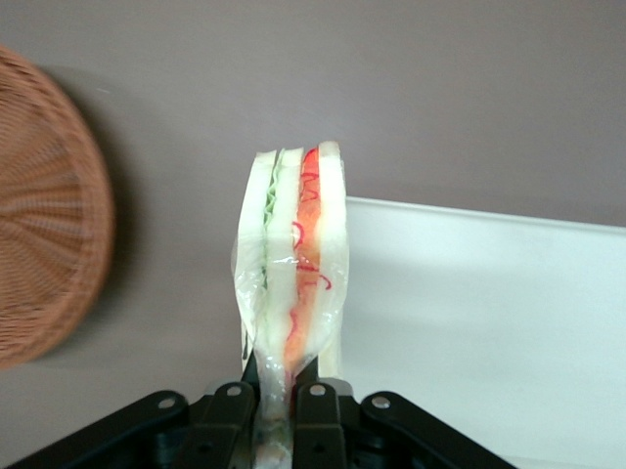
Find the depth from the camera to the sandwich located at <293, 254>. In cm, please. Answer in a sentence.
Along the camera's viewing axis, the sandwich located at <293, 254> is 16.1 cm out.
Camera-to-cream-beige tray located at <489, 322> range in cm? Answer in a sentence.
The photo places the cream-beige tray located at <489, 322> at a depth of 36.8 cm.
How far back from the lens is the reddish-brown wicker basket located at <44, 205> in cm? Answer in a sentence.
The reddish-brown wicker basket located at <44, 205> appears at a camera distance of 35.2 cm.
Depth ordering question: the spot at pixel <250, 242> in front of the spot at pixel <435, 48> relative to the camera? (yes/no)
Yes.
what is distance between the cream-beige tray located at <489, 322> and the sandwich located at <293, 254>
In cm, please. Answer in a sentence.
In the real scene, the cream-beige tray located at <489, 322> and the sandwich located at <293, 254> are separated by 28.4 cm, point to point.
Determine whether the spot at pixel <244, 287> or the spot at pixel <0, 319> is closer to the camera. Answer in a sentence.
Comparing the spot at pixel <244, 287> with the spot at pixel <0, 319>, the nearer to the camera is the spot at pixel <244, 287>.
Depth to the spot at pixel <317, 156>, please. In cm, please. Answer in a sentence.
The camera's distance to the spot at pixel <317, 156> comes out to 19.8 cm.
